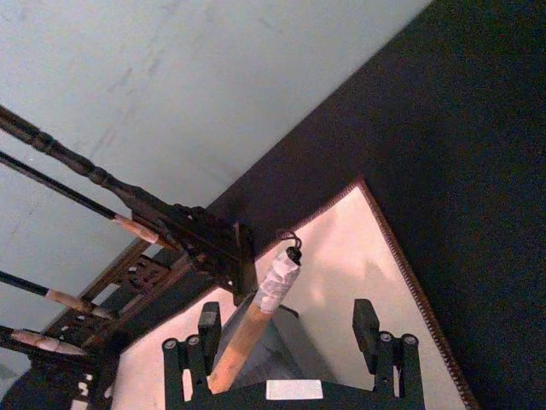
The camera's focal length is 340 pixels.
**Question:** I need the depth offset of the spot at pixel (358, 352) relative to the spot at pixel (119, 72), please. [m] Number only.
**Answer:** -0.151

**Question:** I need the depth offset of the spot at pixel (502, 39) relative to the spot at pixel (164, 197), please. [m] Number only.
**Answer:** -0.219

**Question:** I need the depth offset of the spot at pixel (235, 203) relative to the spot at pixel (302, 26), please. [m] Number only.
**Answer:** 0.079

